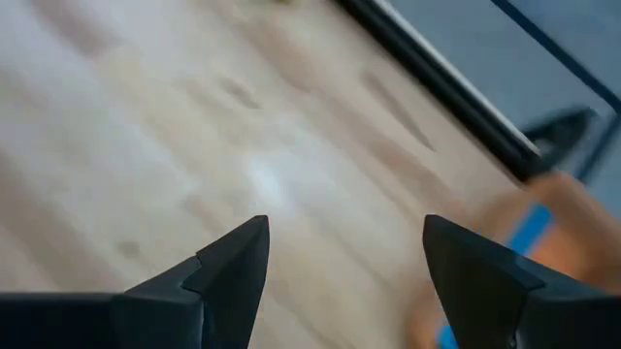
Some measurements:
Q1. to get to the blue block near column 529, row 233, which way does the gripper go and how far on each axis
I need it in cm.
A1. 17.5 to the right, 8.5 down and 13.9 forward

Q2. How much reach is still needed along the approach axis to get level with the orange tray near column 572, row 209 in cm?
A2. 16.4

Q3. Tell me the sideways offset of the orange tray near column 572, row 209 relative to the end effector. I need it in cm.
A3. 22.9 to the right

